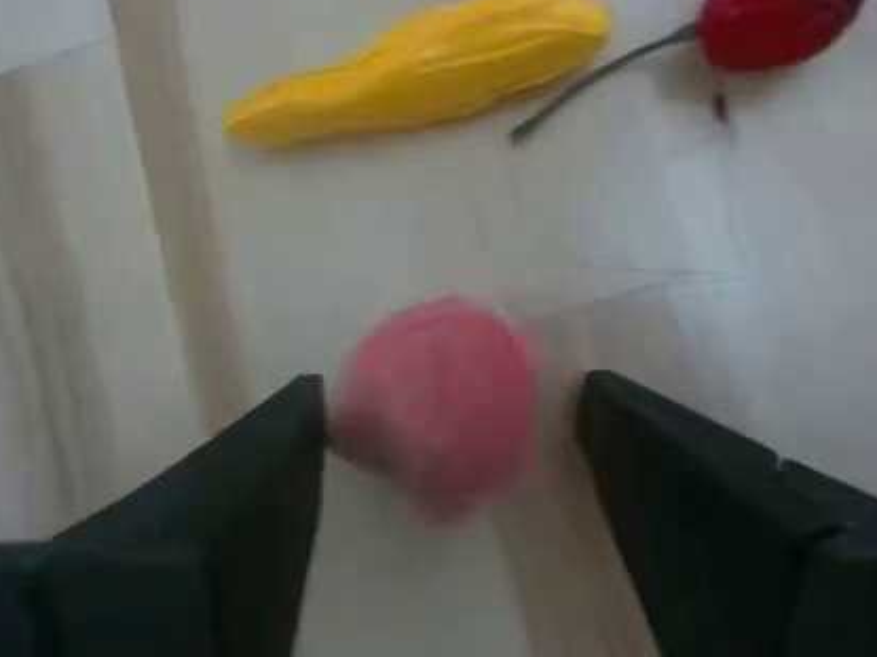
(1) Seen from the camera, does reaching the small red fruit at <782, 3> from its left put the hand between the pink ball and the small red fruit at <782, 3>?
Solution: yes
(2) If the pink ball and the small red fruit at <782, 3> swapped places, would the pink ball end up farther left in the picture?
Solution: no
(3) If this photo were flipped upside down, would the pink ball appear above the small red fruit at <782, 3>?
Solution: yes
